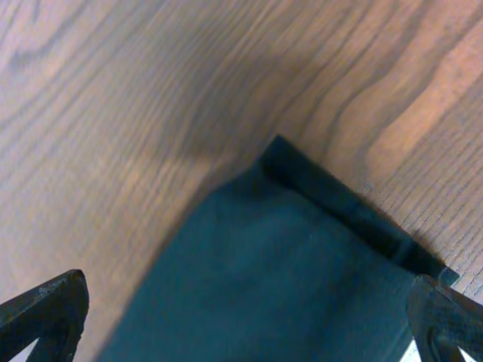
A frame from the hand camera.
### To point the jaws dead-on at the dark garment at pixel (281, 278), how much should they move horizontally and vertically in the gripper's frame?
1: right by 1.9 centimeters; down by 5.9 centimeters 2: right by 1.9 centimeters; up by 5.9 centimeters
1

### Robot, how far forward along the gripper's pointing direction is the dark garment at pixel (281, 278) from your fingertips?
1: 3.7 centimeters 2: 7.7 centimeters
2

